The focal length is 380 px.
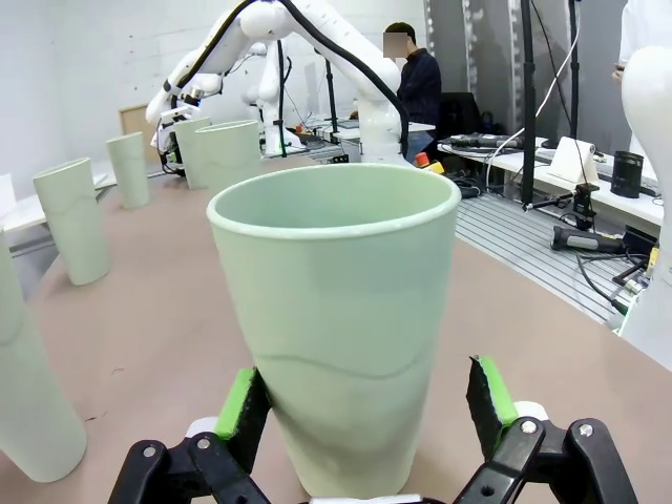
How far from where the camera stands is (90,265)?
1.456ft

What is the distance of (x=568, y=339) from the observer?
27.8 centimetres

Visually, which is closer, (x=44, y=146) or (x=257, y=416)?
(x=257, y=416)

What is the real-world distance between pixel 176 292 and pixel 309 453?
31.9 centimetres

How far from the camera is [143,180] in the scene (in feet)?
2.510

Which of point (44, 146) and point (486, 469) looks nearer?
point (486, 469)

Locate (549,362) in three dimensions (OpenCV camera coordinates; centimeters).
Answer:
(16.5, 8.1, 25.8)

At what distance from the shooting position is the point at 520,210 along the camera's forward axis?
95.3 cm

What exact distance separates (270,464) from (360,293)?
0.546 feet

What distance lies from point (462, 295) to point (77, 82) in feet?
12.746

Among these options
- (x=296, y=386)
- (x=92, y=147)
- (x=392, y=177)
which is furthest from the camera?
(x=92, y=147)

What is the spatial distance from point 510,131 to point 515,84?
44.9 cm

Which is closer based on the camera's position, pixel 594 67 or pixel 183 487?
pixel 183 487

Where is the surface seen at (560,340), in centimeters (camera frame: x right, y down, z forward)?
(18.6, 6.9, 27.8)

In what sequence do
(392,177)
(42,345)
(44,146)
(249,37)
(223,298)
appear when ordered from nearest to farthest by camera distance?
(392,177), (42,345), (223,298), (249,37), (44,146)

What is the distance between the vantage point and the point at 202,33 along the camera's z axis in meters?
3.117

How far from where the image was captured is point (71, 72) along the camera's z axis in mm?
2642

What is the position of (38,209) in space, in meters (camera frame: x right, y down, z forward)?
(-1.052, -0.173, 1.032)

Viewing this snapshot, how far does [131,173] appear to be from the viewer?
0.736 m

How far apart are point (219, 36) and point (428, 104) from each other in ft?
6.197

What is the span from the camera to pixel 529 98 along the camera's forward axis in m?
0.597

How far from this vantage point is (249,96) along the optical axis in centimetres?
252.9

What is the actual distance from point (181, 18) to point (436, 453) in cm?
401.8
